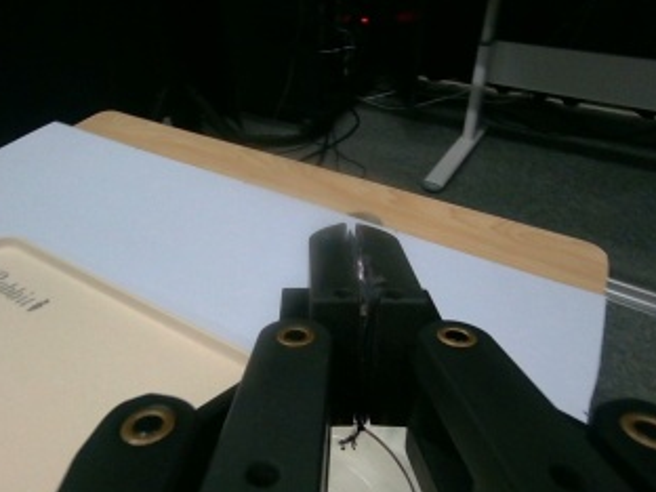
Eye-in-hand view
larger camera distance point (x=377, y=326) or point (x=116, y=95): Point (x=116, y=95)
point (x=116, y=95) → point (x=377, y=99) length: 1.18 m
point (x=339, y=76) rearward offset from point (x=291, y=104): 0.27 m
